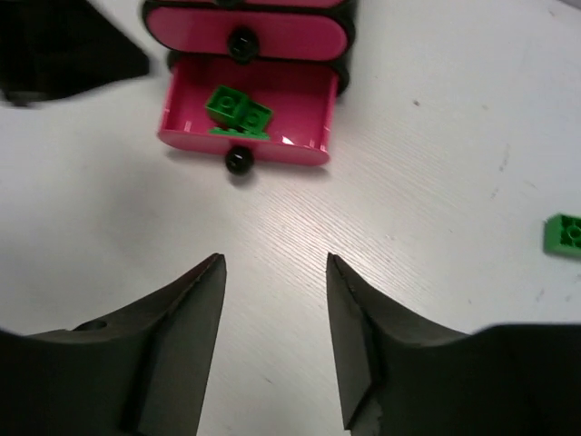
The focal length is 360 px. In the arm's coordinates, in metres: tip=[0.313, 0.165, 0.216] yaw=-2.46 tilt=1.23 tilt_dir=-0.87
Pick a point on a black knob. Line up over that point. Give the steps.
Black knob: pixel (242, 41)
Going straight down, the gripper lands at: (296, 312)
Error right in the picture ≈ -0.043 m
Error up in the picture ≈ 0.217 m
Picture right, in the arm's axes = (cos(yaw), sin(yaw)) = (cos(-2.46), sin(-2.46)) = (-0.777, -0.630)
Picture up, in the arm's axes = (-sin(yaw), cos(yaw)) = (0.630, -0.777)
Move = error right · picture right + error up · picture up = -0.043 · (-0.777, -0.630) + 0.217 · (0.630, -0.777) = (0.170, -0.142) m
Target = tip + move = (0.313, 0.165) + (0.170, -0.142) = (0.483, 0.023) m
Length of the move = √(0.170² + (-0.142)²) = 0.222 m
Lined up before the move (within 0.02 m)? 0.222 ≥ 0.02, so no
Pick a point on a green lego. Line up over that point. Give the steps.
Green lego: pixel (561, 227)
Going straight down, the gripper lands at: (296, 312)
Error right in the picture ≈ 0.245 m
Error up in the picture ≈ 0.074 m
Picture right, in the arm's axes = (cos(yaw), sin(yaw)) = (cos(-2.46), sin(-2.46)) = (-0.777, -0.630)
Picture up, in the arm's axes = (-sin(yaw), cos(yaw)) = (0.630, -0.777)
Move = error right · picture right + error up · picture up = 0.245 · (-0.777, -0.630) + 0.074 · (0.630, -0.777) = (-0.144, -0.212) m
Target = tip + move = (0.313, 0.165) + (-0.144, -0.212) = (0.169, -0.047) m
Length of the move = √((-0.144)² + (-0.212)²) = 0.256 m
Lined up before the move (within 0.02 m)? 0.256 ≥ 0.02, so no
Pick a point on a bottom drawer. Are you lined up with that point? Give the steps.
Bottom drawer: pixel (300, 91)
Going straight down, the gripper lands at: (296, 312)
Error right in the picture ≈ 0.005 m
Error up in the picture ≈ 0.234 m
Picture right, in the arm's axes = (cos(yaw), sin(yaw)) = (cos(-2.46), sin(-2.46)) = (-0.777, -0.630)
Picture up, in the arm's axes = (-sin(yaw), cos(yaw)) = (0.630, -0.777)
Move = error right · picture right + error up · picture up = 0.005 · (-0.777, -0.630) + 0.234 · (0.630, -0.777) = (0.144, -0.185) m
Target = tip + move = (0.313, 0.165) + (0.144, -0.185) = (0.457, -0.020) m
Length of the move = √(0.144² + (-0.185)²) = 0.234 m
Lined up (within 0.02 m)? 0.234 ≥ 0.02, so no
